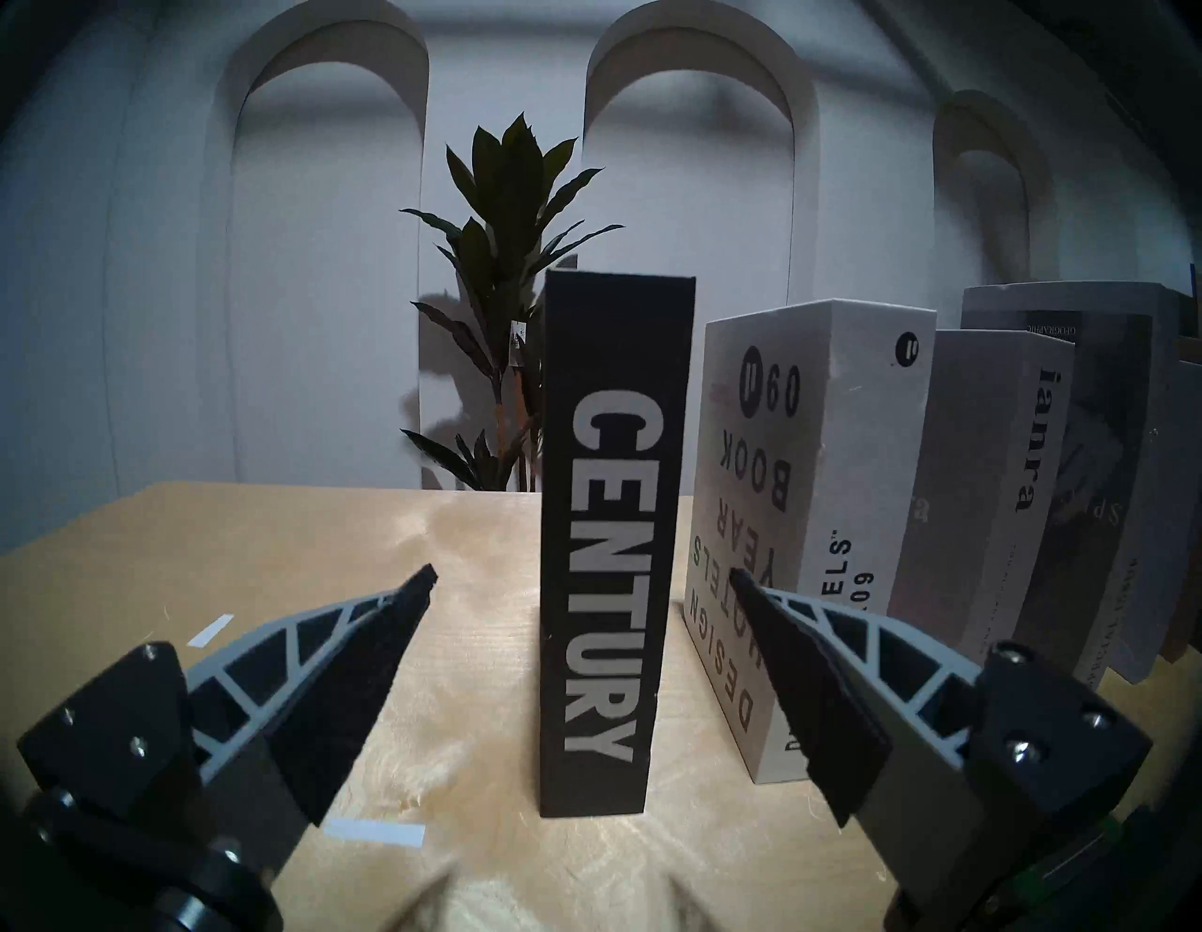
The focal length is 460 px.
I'd like to know the width of the CENTURY book at x=607, y=554. In centimetres, please. Leave out the unit.
4.6

So how far away from us is the CENTURY book at x=607, y=554 in this picture? In centimetres, please. Leave out the unit.
15.6

